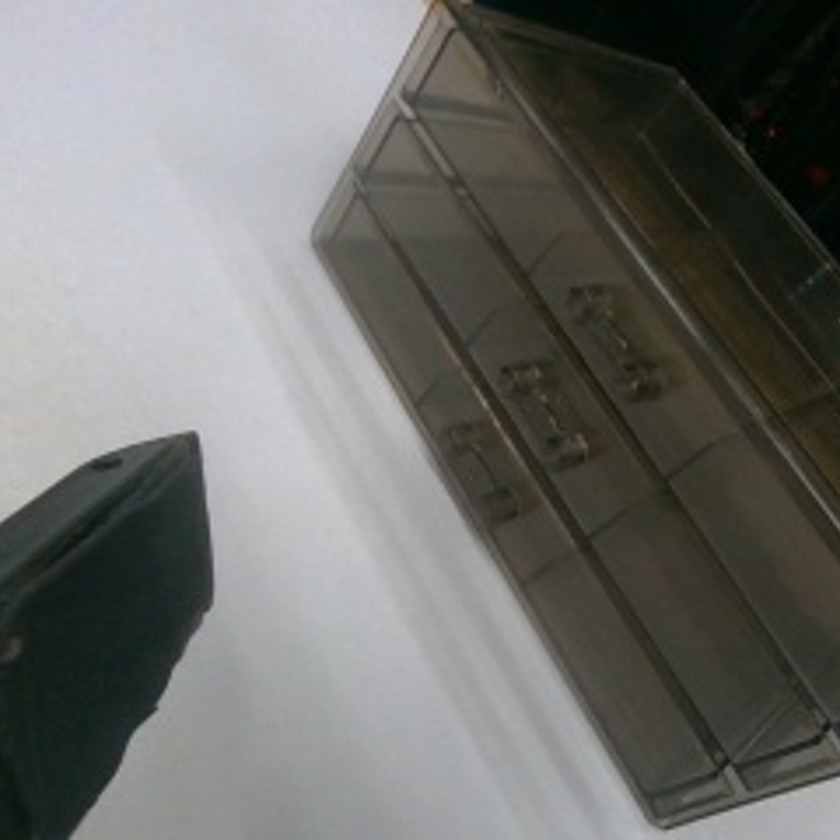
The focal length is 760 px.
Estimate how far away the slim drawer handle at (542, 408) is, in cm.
22.9
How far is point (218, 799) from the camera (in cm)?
16.8
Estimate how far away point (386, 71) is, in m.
0.390
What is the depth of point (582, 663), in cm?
23.0
